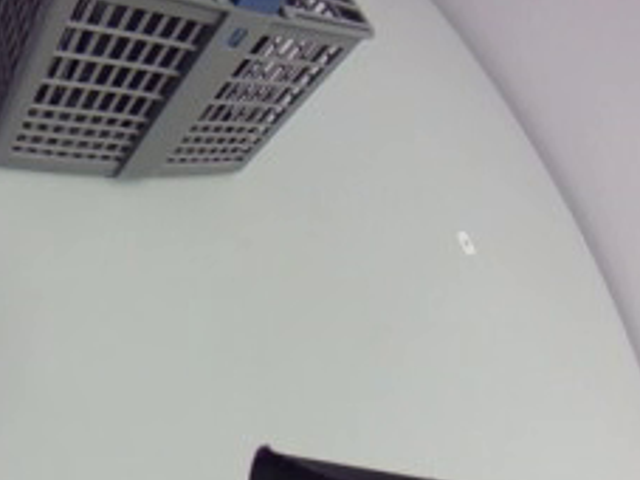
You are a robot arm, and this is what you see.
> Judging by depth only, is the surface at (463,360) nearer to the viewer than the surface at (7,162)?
no
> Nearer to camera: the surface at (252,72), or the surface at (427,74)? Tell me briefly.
The surface at (252,72) is closest.
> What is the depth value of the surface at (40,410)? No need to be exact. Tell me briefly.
That's 22cm.
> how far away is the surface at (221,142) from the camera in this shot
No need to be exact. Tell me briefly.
Roughly 31cm.
